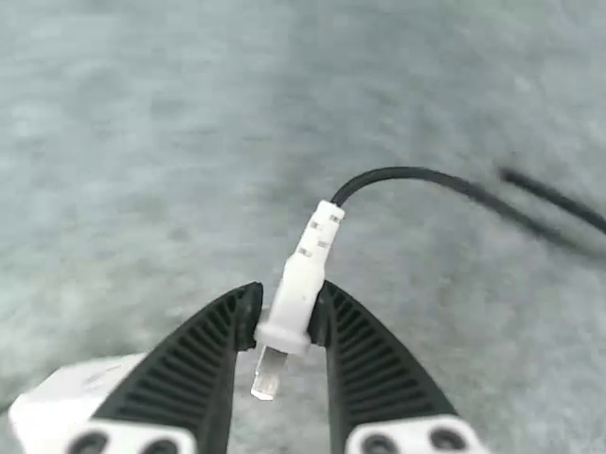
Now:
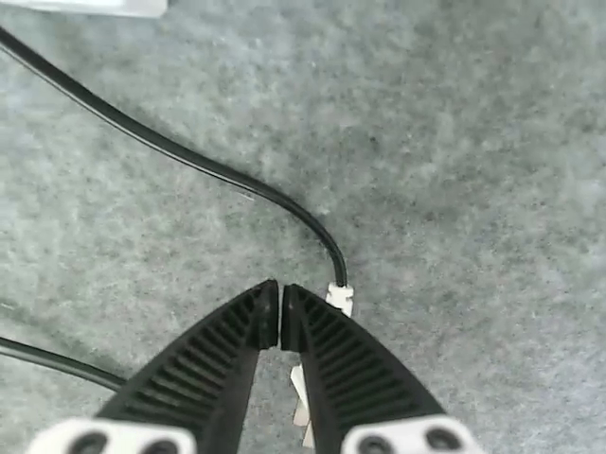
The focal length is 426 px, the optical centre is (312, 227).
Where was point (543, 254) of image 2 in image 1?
out of view
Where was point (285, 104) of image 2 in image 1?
[276, 426]
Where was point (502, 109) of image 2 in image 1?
[441, 388]
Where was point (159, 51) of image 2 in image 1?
hidden
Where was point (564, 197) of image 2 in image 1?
[517, 435]
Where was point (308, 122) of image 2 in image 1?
[296, 433]
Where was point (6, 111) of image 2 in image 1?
out of view
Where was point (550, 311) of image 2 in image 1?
out of view
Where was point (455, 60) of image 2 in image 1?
hidden
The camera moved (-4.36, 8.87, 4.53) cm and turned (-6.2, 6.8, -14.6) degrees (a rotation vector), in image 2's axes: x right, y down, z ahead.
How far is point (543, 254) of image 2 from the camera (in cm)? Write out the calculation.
Same point in image 1: out of view, so can't triangulate
Depth ≈ 14.6 cm
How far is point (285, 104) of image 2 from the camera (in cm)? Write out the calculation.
Same point in image 1: (276, 426)
Lens distortion: small
Without the rotation = (276, 426) rotated by (6.2, -6.8, 14.6) degrees = (185, 355)
Parallax in y = 355 - 104 = 251 px
Pixels from centre = 355 - 227 = 128 px
Depth = (focal length × move down - pixels from centre × move ahead) / parallax = (426 × 8.87 - 128 × 4.53) / 251 = (3778.62 - 579.84) / 251 = 3198.78 / 251 = 12.7 cm
